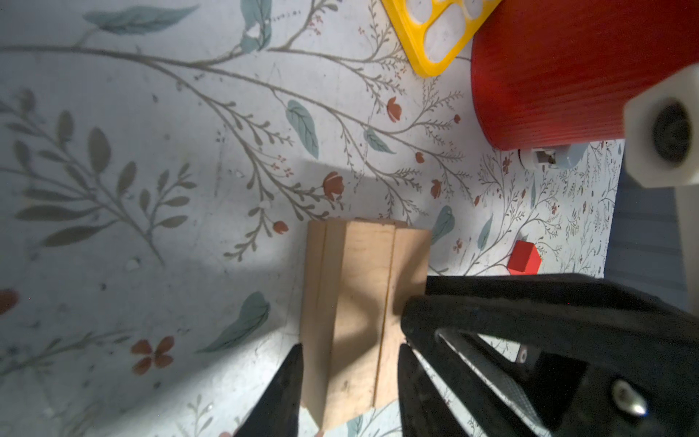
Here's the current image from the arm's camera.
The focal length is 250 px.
**Tell me the distance from the viewpoint to the wooden block at 413,240. (Unit: centimetres) Digits only.**
11.0

**How far is the ribbed red plastic pencil cup in front of your fingers, counting only the gripper's forward direction (centimetres)? Digits only.**
9.0

**Move the end effector until it points at the wooden block at 413,240 — how far in each direction, sideways and vertical (centimetres)? Digits only. Count right and up as positive.**
[+3.0, +3.0]

**Work out how much the end effector should move sideways and vertically to point at the ribbed red plastic pencil cup. (Unit: centimetres) Digits only. Positive means right and up.**
[+11.7, +10.1]

